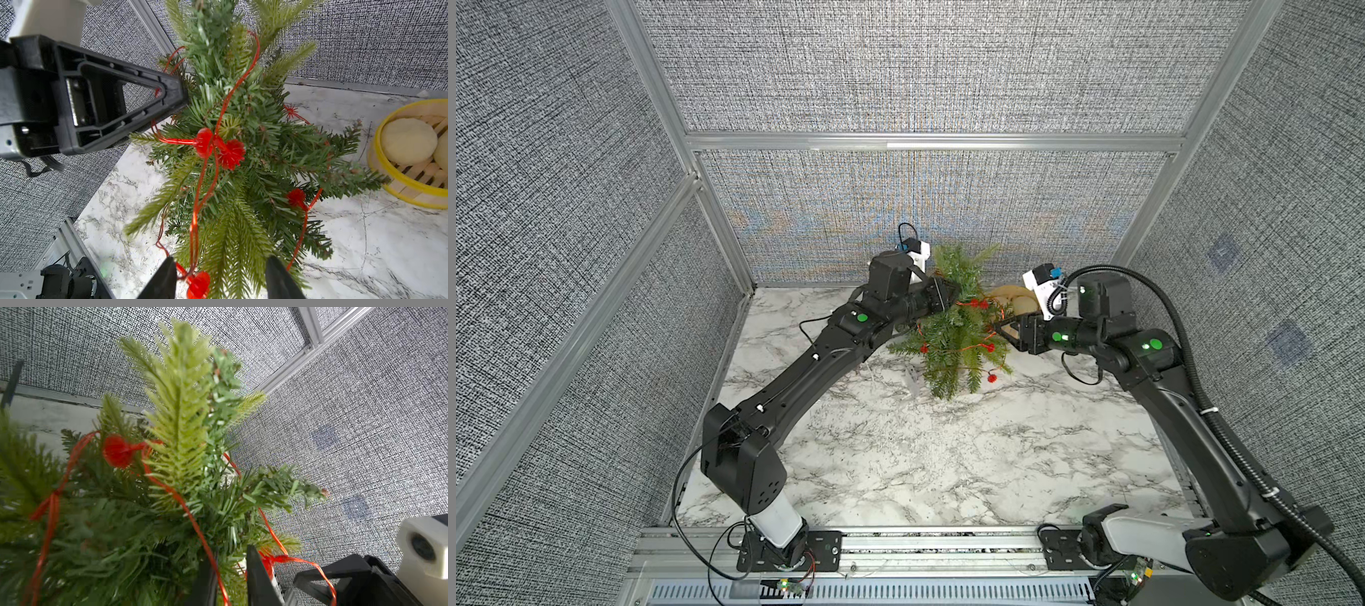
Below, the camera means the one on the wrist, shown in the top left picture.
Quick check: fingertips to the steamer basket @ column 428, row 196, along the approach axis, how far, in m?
Counting only the direction the gripper points, the steamer basket @ column 428, row 196 is ahead of the jaw tips by 0.173 m.
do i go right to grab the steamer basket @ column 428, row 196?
yes
